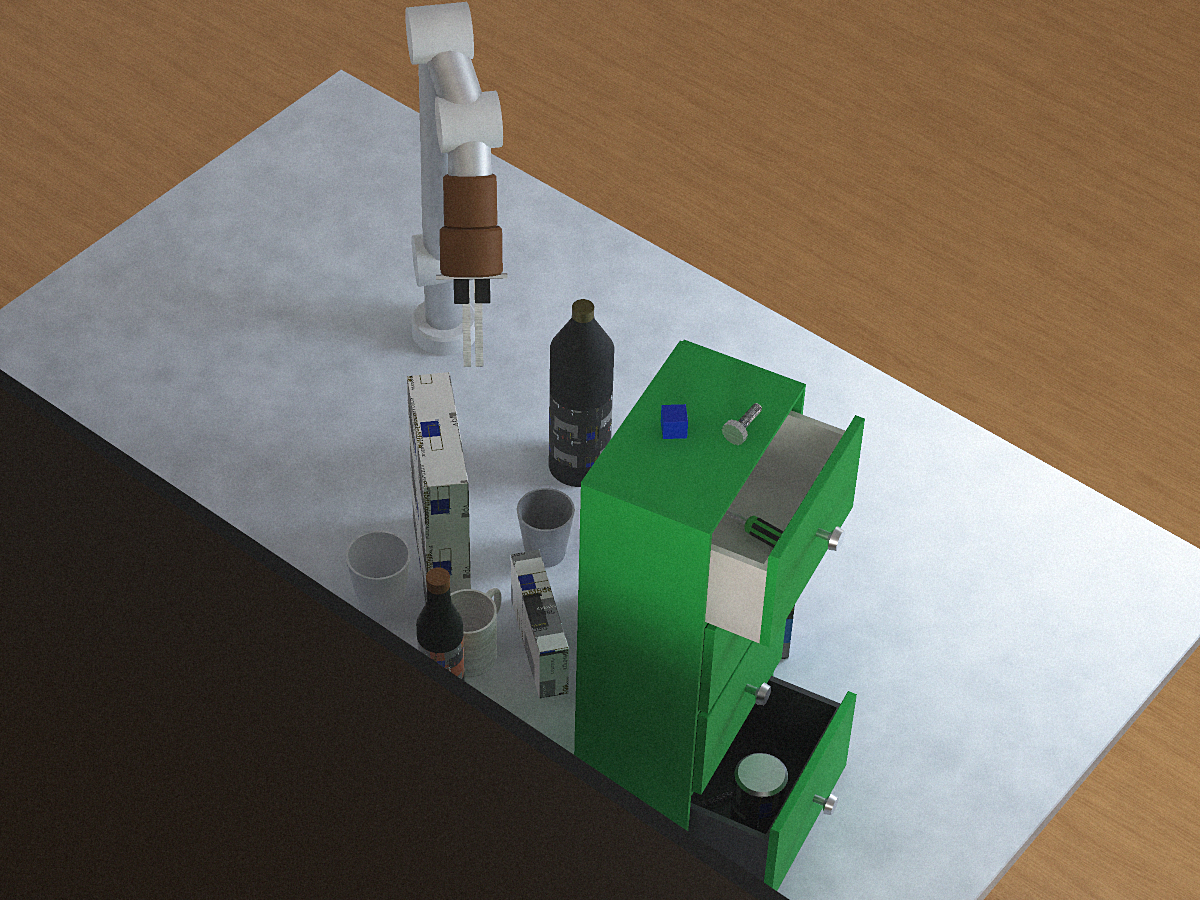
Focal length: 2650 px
<question>Camera distance of the can seen at 758,791? No need to be exact. Reply in plain English.</question>
<answer>Seen from the camera, the can seen at 758,791 lies at a depth of 3.2 m.</answer>
<question>how long is the can seen at 758,791 actually, not in the image
No need to be exact. Reply in plain English.</question>
<answer>The longest visible dimension of the can seen at 758,791 is 0.1 m.</answer>
<question>what depth is the cup seen at 379,573 at
No need to be exact. Reply in plain English.</question>
<answer>From the lens, the cup seen at 379,573 is about 3.6 m away.</answer>
<question>From the camera, how far is the box seen at 539,624? No need to be exact. Reply in plain English.</question>
<answer>The box seen at 539,624 sits 3.5 m from the camera.</answer>
